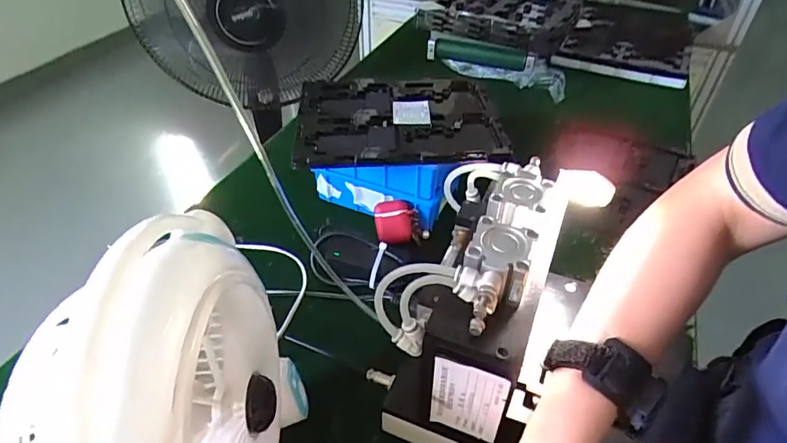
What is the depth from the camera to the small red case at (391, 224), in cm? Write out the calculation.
Opposite edges: (394, 199), (394, 244)
Physical size across the view ≈ 6.6 cm
Size in pixels = 244 − 199 = 45 px
Focal length ≈ 480 px
Depth = focal length × physical size ÷ size in pixels = 480 × 6.6 ÷ 45 = 70.4 cm
